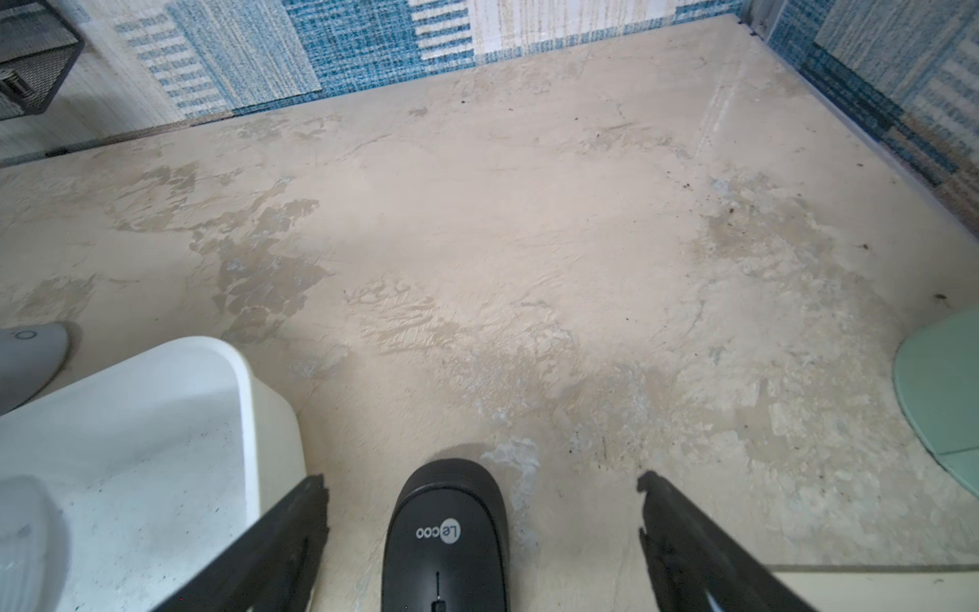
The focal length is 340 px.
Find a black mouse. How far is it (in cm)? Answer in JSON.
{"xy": [446, 546], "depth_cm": 15.5}
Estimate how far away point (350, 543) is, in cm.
18.8
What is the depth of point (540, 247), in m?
0.272
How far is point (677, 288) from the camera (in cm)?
23.8
